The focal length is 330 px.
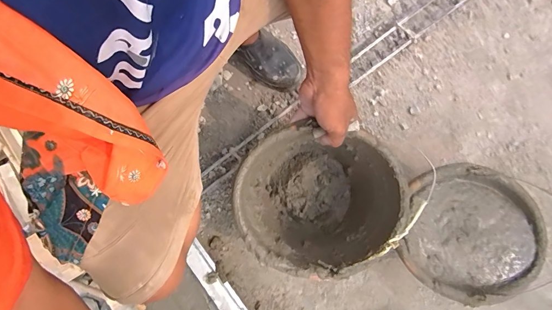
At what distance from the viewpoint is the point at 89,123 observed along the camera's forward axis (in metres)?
0.249

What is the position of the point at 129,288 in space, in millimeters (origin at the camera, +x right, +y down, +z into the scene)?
(-194, 176, 425)

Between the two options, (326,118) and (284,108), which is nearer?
(326,118)

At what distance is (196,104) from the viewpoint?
1.463ft

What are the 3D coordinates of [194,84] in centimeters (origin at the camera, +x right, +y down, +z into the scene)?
(-10.7, -9.3, 41.7)

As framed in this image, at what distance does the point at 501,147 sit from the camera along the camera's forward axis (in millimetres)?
843

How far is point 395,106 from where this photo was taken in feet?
2.679

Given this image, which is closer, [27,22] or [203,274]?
[27,22]

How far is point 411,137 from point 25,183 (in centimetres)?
77.4

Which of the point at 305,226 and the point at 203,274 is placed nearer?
the point at 203,274

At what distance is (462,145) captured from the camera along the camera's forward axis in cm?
83.1

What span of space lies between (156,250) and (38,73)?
0.959 feet

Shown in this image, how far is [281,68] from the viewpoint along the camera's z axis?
76.2cm

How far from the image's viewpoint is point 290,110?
0.775 metres

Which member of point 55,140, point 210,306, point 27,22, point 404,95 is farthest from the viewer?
point 404,95

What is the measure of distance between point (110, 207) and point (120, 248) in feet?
0.188

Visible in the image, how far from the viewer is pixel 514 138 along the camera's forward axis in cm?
84.7

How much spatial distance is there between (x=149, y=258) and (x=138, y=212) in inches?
2.51

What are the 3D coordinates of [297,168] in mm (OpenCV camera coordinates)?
(42, 28, 709)

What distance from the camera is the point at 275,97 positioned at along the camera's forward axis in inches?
30.95

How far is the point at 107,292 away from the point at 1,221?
0.202 metres

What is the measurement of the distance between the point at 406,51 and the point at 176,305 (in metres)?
0.784

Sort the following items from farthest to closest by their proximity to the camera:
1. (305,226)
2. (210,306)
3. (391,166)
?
(305,226) → (210,306) → (391,166)
